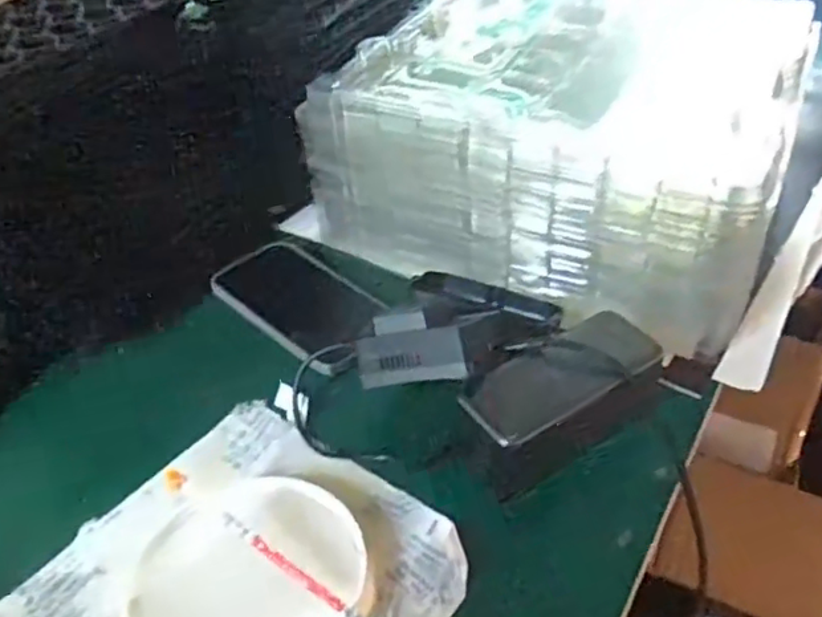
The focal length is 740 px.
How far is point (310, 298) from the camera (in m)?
0.555
